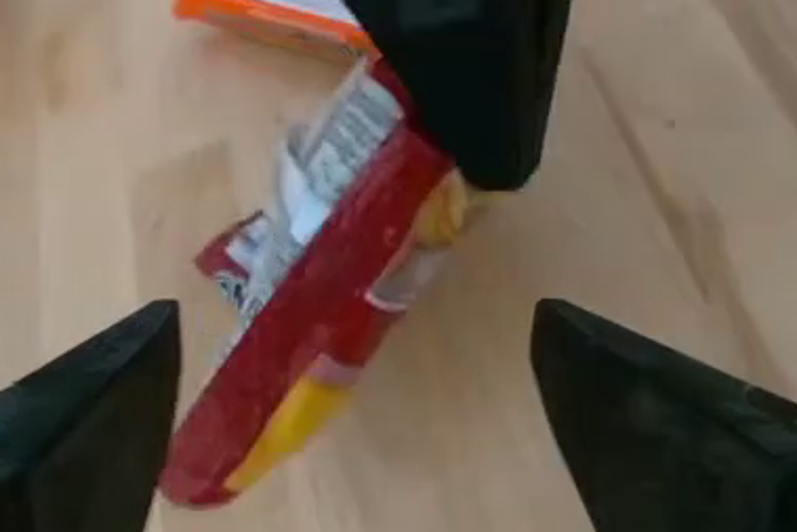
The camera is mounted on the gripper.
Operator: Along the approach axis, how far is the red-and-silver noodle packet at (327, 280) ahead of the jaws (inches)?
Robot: 1.0
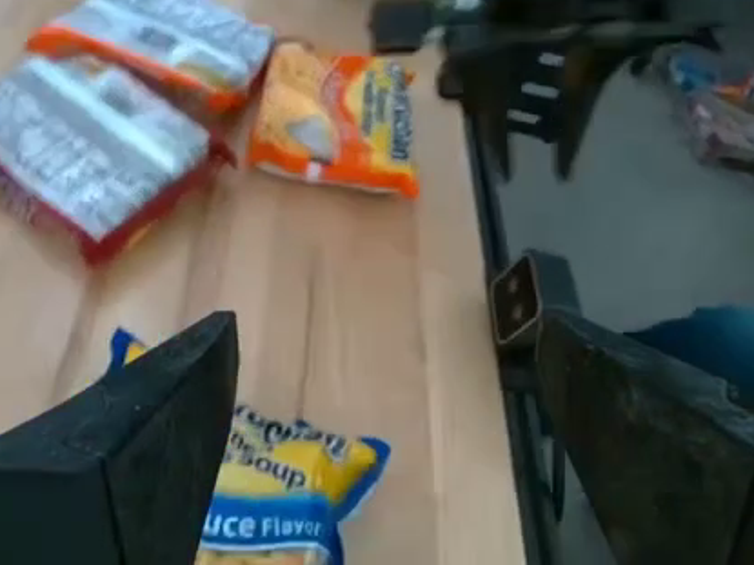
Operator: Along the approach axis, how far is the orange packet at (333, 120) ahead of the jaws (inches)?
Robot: 11.2
